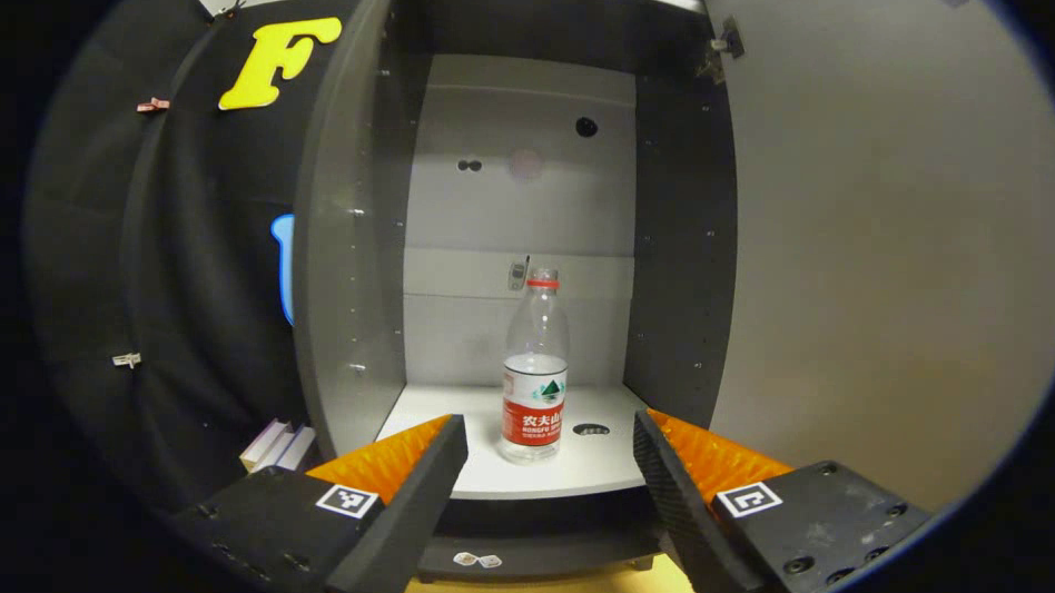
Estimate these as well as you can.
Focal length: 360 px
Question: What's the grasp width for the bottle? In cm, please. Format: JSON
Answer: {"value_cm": 5.9}

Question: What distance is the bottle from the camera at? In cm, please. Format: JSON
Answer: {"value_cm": 31.3}

